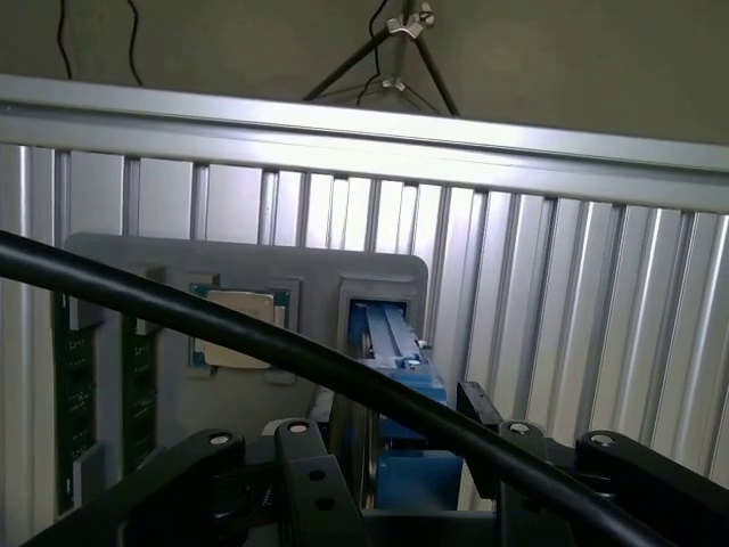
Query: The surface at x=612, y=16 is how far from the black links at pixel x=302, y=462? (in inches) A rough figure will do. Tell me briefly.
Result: Around 53 inches, point to point.
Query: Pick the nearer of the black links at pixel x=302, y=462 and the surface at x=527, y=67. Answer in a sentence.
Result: The black links at pixel x=302, y=462 are the nearer one.
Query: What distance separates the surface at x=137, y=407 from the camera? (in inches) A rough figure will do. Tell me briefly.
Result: Approximately 10 inches.
